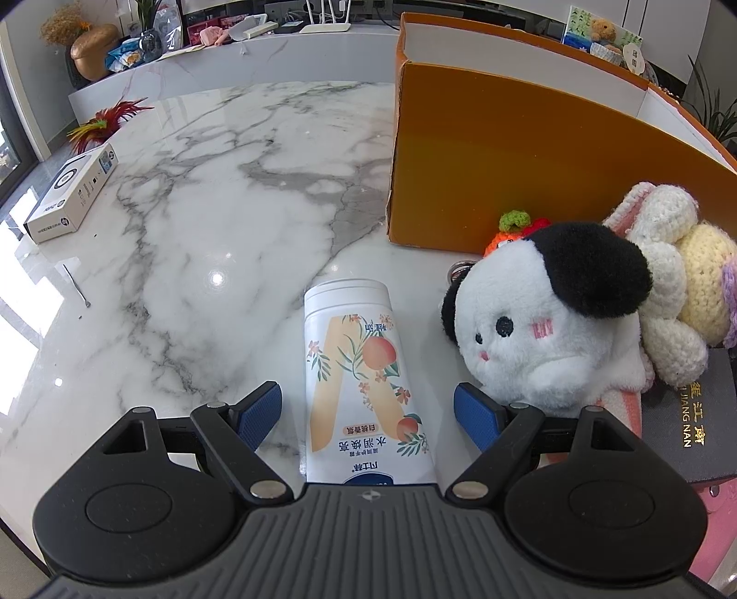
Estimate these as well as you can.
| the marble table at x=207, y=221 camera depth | 23 centimetres |
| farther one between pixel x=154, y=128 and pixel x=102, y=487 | Pixel x=154, y=128 |
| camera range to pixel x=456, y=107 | 13 centimetres |
